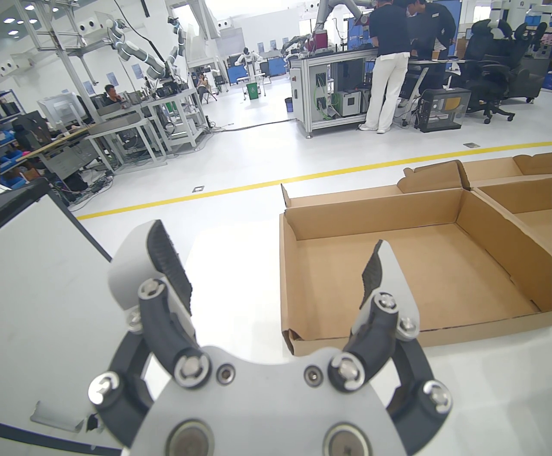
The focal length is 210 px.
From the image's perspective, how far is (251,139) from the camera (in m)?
3.262

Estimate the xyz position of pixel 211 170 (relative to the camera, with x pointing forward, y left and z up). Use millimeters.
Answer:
(2637, 747, 771)

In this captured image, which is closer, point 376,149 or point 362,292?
point 362,292

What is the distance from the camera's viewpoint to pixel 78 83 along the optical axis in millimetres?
2909

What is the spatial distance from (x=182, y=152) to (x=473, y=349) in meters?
3.905

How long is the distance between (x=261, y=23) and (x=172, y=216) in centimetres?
533.6

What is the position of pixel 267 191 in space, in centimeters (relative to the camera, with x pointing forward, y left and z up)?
(201.1, 1.5, 38.6)

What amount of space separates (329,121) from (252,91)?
12.423 ft

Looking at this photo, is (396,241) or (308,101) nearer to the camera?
(396,241)

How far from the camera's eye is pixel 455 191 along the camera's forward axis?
33.4 cm

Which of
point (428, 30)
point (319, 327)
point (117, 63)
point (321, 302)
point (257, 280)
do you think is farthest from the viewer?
point (117, 63)

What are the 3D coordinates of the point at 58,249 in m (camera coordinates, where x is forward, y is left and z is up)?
(0.398, 0.435, -0.038)

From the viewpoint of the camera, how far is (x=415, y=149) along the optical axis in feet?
7.055

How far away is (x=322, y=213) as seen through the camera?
0.374 m

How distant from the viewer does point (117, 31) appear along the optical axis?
98.17 inches

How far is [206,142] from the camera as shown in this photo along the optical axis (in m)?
3.570

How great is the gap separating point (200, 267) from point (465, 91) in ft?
11.445

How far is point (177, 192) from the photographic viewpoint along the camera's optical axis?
7.727 ft

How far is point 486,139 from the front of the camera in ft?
6.869

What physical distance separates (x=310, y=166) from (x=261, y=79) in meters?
5.083

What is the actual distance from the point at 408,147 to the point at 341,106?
1.099m

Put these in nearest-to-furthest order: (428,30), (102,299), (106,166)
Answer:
(102,299)
(428,30)
(106,166)

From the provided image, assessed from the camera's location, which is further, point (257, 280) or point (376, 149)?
point (376, 149)
